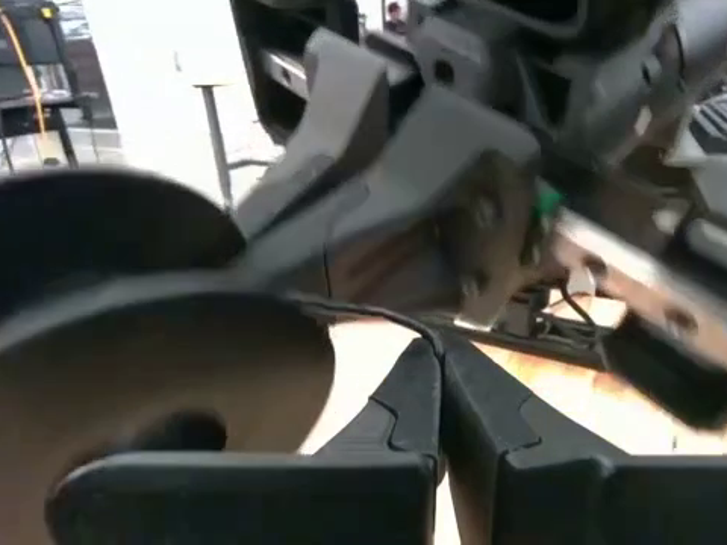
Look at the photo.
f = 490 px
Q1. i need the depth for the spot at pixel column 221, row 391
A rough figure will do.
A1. About 9cm

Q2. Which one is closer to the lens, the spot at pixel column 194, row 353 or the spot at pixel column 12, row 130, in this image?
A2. The spot at pixel column 194, row 353

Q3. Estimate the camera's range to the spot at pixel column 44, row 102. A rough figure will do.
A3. About 232cm

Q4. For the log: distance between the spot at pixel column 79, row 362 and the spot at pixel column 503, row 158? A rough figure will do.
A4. About 8cm

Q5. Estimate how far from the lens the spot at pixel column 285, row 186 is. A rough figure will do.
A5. About 11cm

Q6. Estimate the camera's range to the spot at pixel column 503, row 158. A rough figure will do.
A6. About 9cm

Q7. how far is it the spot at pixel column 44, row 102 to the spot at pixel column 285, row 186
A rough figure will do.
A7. About 275cm

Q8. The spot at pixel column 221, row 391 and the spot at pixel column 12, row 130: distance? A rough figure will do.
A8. About 281cm

